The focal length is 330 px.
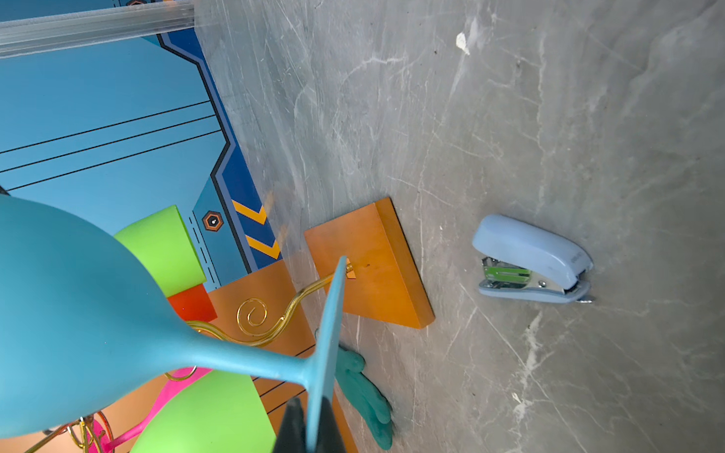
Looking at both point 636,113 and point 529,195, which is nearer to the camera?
point 636,113

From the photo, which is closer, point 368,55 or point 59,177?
point 368,55

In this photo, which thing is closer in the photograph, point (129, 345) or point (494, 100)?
point (129, 345)

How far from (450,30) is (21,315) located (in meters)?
0.25

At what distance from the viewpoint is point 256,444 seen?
0.21 m

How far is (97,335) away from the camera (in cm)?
9.2

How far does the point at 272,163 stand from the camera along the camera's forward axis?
22.47 inches

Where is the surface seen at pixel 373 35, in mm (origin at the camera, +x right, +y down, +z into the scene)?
(6, -145, 274)

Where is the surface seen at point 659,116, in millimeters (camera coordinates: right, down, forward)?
(121, -43, 162)

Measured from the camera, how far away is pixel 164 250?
0.927ft

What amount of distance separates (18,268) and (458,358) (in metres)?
0.32

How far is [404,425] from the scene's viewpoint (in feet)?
1.57

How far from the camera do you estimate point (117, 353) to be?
96 millimetres

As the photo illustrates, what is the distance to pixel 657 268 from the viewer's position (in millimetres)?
182

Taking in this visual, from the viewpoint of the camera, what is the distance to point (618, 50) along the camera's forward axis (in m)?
0.16

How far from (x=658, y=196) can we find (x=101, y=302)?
0.23 m

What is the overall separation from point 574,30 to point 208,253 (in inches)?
27.35

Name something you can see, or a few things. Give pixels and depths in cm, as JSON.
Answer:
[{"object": "small blue stapler", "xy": [531, 262], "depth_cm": 20.3}]
